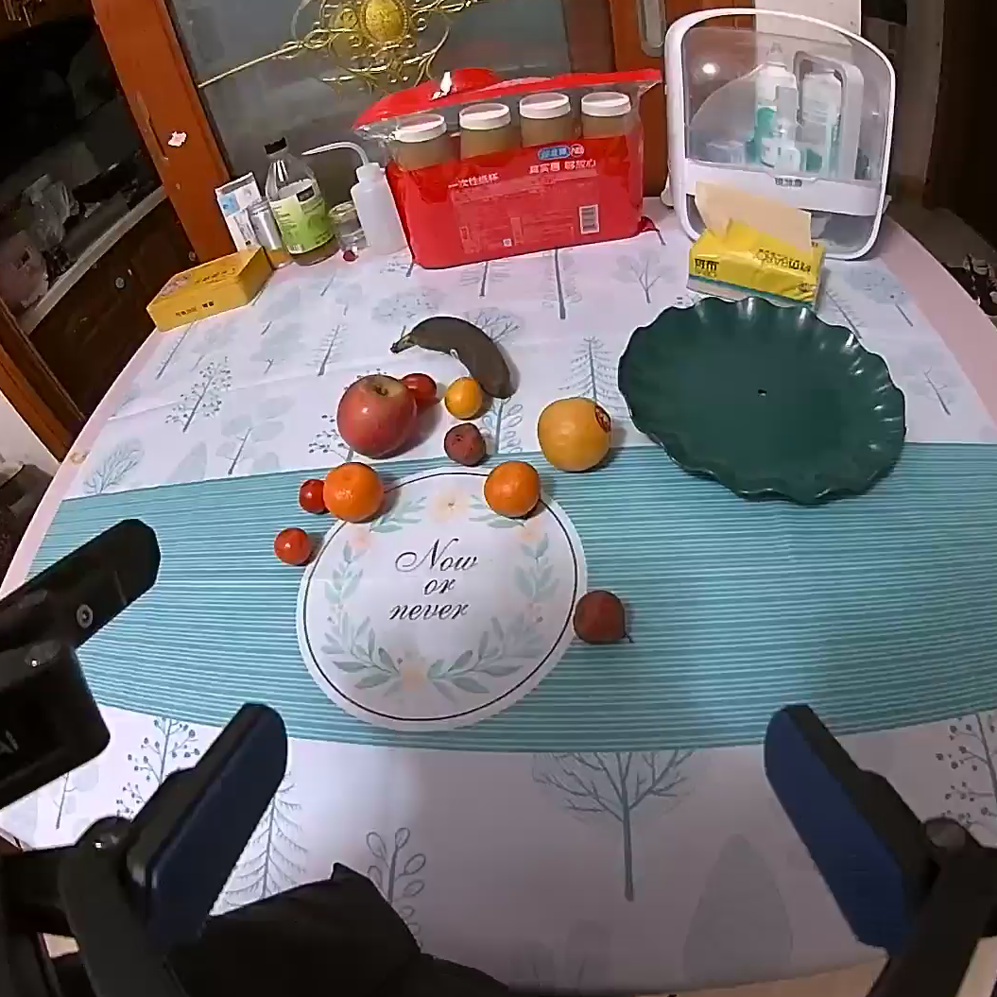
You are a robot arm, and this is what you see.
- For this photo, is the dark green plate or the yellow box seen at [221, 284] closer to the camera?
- When the dark green plate and the yellow box seen at [221, 284] are compared by distance to the camera, the closer is the dark green plate.
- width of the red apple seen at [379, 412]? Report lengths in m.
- From the image, the width of the red apple seen at [379, 412] is estimated at 0.063 m.
